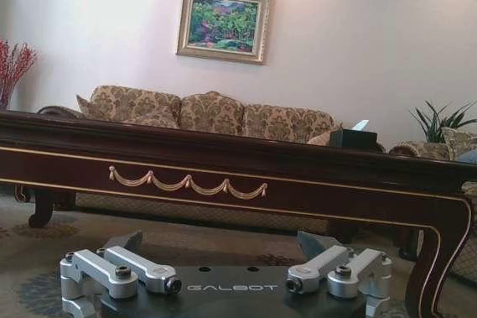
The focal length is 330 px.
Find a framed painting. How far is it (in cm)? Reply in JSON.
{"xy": [224, 21], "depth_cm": 302.2}
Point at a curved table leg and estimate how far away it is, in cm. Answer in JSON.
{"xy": [39, 218], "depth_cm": 166.0}
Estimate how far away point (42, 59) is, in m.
3.028
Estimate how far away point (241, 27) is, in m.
3.023
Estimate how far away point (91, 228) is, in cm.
174.9
